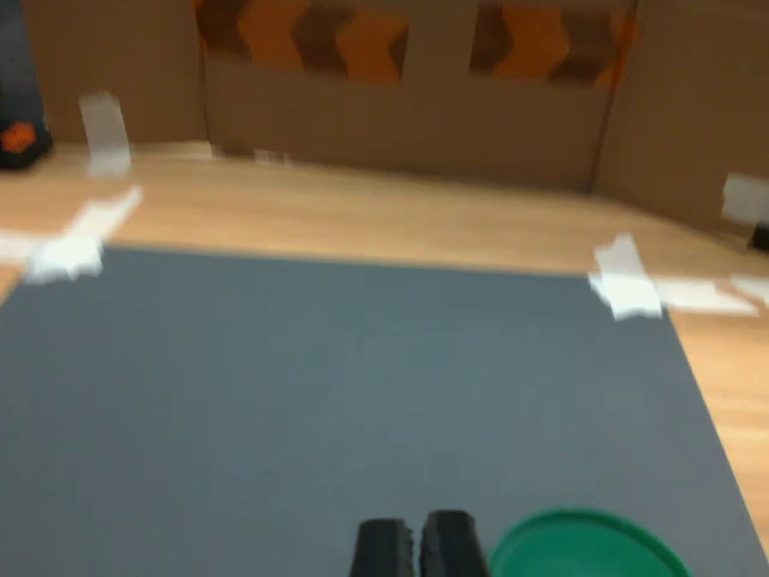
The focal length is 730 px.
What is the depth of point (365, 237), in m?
0.520
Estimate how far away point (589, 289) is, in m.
0.476
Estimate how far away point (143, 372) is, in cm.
39.4
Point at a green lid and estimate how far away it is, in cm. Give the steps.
Pixel: (567, 541)
Opposite edges: (498, 543), (663, 543)
Apparent span = 663 − 498 = 165 px
Real span ≈ 6.8 cm
Distance = focal length × real span ÷ apparent span = 730 × 6.8 ÷ 165 = 30.1 cm
